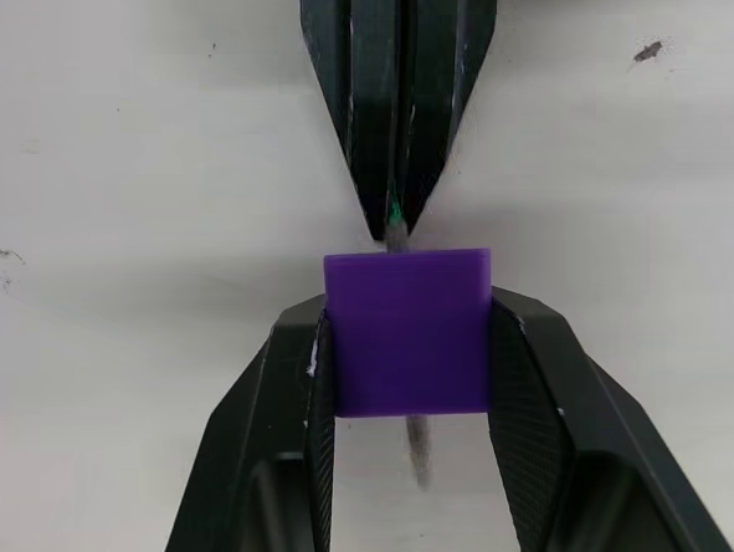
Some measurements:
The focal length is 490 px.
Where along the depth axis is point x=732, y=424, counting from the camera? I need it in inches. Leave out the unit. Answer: 4.4
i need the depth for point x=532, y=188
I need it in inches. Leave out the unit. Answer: 4.3
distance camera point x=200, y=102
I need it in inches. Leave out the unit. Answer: 4.3
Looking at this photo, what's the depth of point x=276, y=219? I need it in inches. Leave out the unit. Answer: 4.3
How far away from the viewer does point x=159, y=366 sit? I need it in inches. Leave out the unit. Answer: 4.2
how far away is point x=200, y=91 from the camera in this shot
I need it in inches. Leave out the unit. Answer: 4.3
